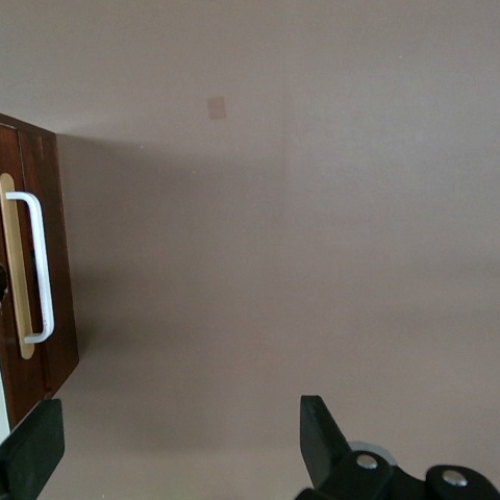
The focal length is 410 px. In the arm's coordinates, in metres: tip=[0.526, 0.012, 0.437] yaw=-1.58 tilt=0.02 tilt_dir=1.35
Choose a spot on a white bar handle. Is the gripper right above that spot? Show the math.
White bar handle: at (31, 200)
Going straight down, the gripper lands at: (205, 243)
Offset right in the picture ≈ -0.181 m
Offset up in the picture ≈ 0.068 m
Picture right, in the arm's axes = (cos(yaw), sin(yaw)) = (cos(-1.58), sin(-1.58)) = (-0.009, -1.000)
Picture up, in the arm's axes = (-sin(yaw), cos(yaw)) = (1.000, -0.009)
Move = offset right × picture right + offset up × picture up = -0.181 × (-0.009, -1.000) + 0.068 × (1.000, -0.009) = (0.070, 0.180) m
Goal = tip + move = (0.526, 0.012) + (0.070, 0.180) = (0.596, 0.192) m
Length of the move = √(0.070² + 0.180²) = 0.193 m
Lined up (within 0.02 m)? 0.193 ≥ 0.02, so no
